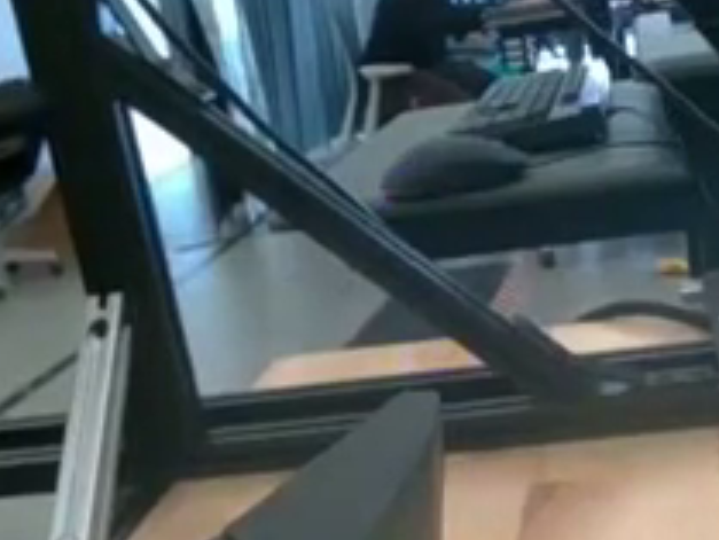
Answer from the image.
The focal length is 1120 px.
Pixel (417, 524) sits nine centimetres from the camera.
The distance separating pixel (1, 349) and pixel (651, 538) is roughly three hundred seventy-two centimetres.
Pixel (135, 304) has a depth from the camera of fifty-nine centimetres.
In camera coordinates, pixel (1, 349) has a depth of three hundred ninety-three centimetres.
The distance between the camera and pixel (651, 538) comes out to forty-five centimetres.
The actual distance between pixel (142, 73) and pixel (417, 524) is close to fifty centimetres.
